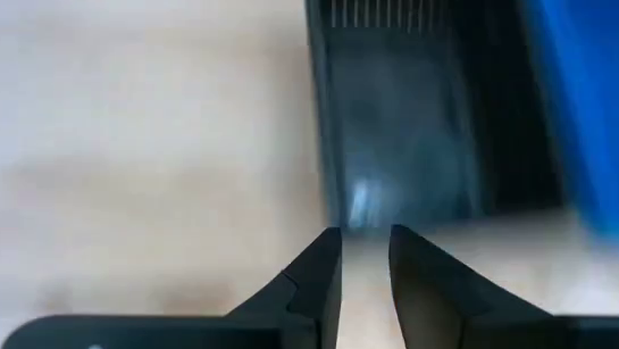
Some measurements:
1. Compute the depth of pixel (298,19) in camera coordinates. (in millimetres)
Approx. 239mm
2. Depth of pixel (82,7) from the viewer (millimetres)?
Approx. 226mm
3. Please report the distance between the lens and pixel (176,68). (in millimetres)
Approx. 224mm
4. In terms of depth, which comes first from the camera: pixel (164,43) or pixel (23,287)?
Pixel (23,287)
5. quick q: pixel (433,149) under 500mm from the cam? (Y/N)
Y
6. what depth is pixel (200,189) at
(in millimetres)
Approx. 211mm
